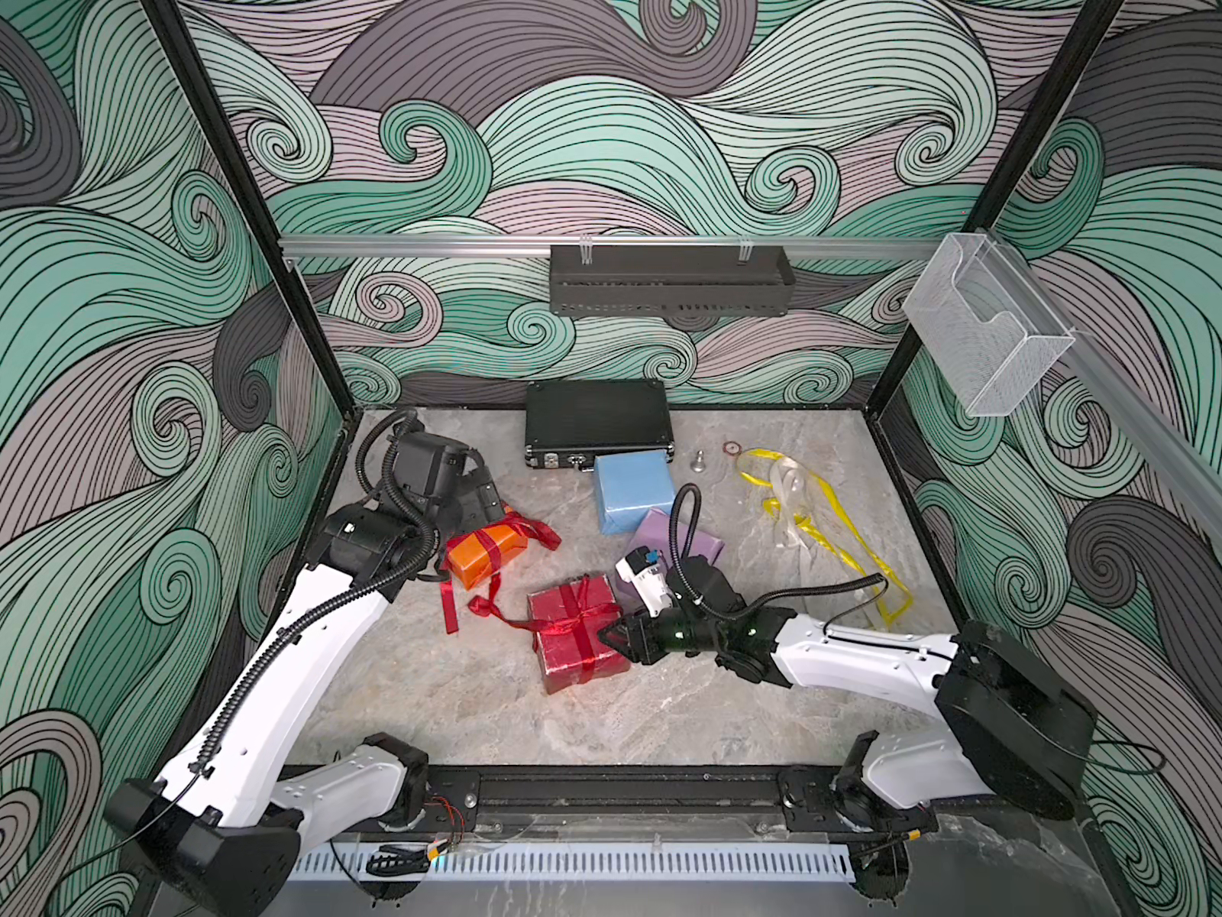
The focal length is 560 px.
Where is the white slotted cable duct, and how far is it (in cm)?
(746, 861), 70.8 cm
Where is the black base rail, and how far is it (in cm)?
(497, 789), 77.5 cm
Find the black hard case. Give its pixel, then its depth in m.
(582, 422), 1.161 m
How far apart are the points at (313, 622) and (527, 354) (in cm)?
81.9
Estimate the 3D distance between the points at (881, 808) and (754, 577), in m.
0.39
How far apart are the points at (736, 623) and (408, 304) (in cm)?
83.9
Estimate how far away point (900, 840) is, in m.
0.72
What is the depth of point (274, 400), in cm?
100.9
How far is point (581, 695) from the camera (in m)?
0.85
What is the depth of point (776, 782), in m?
0.77
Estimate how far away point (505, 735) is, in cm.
80.7
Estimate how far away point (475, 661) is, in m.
0.88
